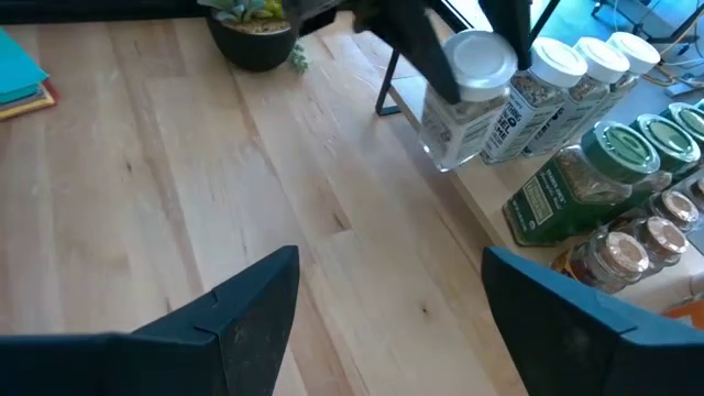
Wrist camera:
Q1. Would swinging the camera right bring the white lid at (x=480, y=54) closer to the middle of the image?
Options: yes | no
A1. yes

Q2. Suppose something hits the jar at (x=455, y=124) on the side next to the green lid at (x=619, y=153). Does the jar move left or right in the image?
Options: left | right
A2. left

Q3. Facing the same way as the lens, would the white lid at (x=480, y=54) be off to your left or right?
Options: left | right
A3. right

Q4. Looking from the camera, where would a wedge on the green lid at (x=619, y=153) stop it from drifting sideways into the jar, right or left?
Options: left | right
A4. left

